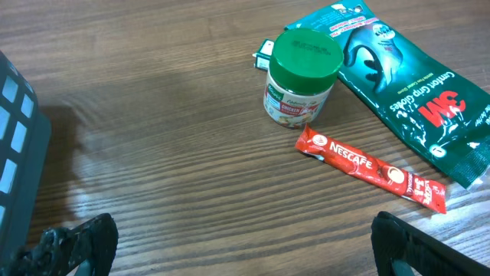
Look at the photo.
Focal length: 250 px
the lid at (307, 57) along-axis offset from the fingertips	6.4 inches.
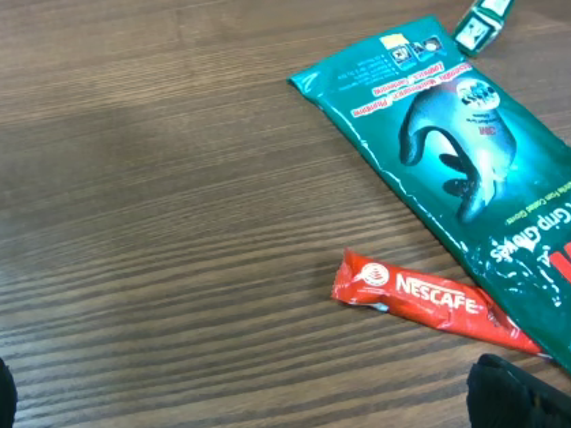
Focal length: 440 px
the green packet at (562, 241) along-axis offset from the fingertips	6.3 inches.
